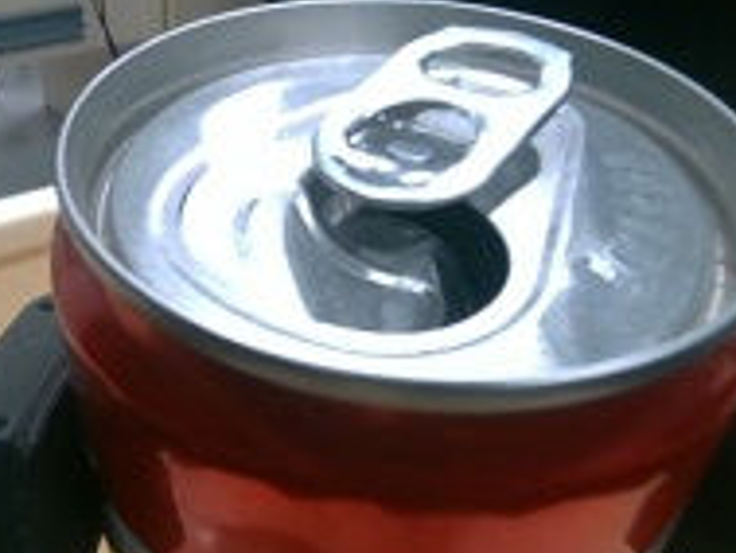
The depth of point x=13, y=177 is 1.8 metres.
The distance from the camera to point x=33, y=231 is 0.2 metres.
The segment joining point x=36, y=17 and point x=21, y=72 has a length of 0.9 metres.
